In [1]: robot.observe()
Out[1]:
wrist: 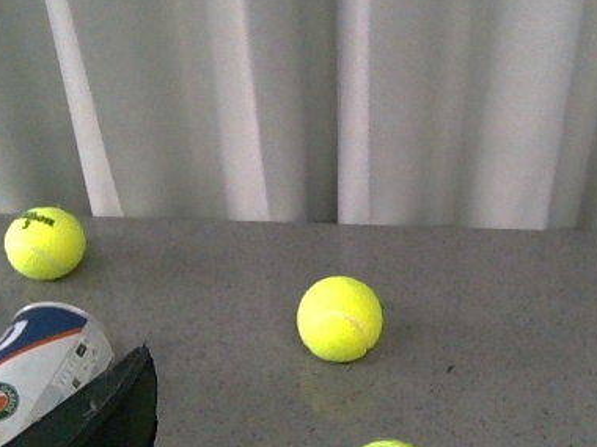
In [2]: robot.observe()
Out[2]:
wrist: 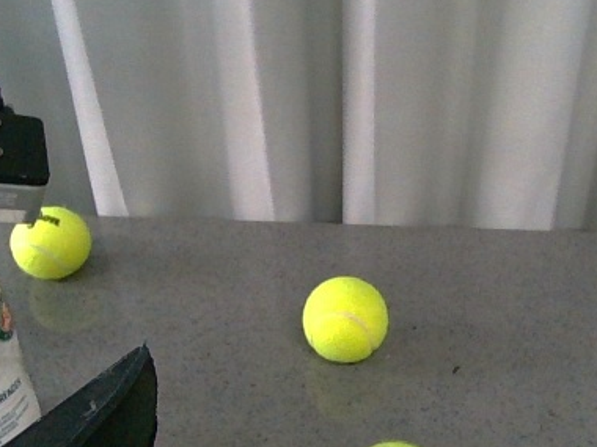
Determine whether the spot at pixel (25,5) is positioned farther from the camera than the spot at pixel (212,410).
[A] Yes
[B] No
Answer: [A] Yes
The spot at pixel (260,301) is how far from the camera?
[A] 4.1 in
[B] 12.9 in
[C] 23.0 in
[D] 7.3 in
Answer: [C] 23.0 in
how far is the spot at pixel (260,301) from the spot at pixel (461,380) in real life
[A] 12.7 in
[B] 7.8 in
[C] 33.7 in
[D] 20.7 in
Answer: [B] 7.8 in
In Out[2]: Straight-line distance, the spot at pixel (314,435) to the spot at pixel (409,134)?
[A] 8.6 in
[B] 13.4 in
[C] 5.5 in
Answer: [B] 13.4 in
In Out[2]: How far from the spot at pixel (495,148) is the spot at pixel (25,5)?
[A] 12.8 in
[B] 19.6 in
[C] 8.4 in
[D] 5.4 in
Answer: [B] 19.6 in
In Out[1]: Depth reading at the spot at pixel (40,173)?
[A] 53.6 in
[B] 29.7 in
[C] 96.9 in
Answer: [B] 29.7 in
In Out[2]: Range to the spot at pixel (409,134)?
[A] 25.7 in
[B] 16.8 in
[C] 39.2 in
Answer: [A] 25.7 in
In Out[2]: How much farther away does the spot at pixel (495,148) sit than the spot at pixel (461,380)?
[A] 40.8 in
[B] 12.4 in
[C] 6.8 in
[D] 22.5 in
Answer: [C] 6.8 in
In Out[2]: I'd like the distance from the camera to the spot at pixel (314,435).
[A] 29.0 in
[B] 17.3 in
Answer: [B] 17.3 in
